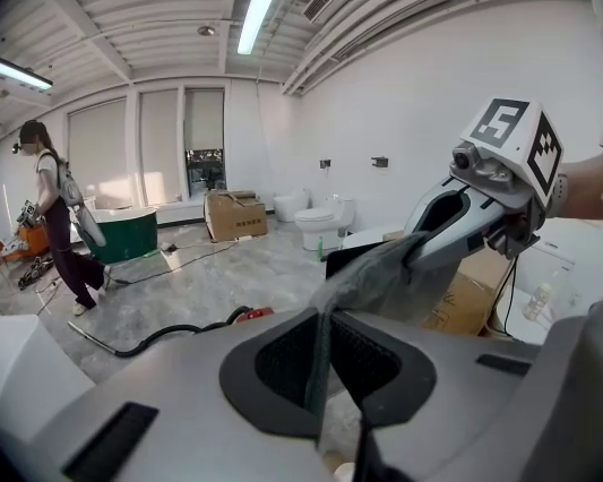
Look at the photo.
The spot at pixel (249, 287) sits 1.49 meters from the camera.
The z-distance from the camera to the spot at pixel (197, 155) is 2.89 meters.
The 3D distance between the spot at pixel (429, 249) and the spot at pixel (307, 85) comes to 3.93 meters.
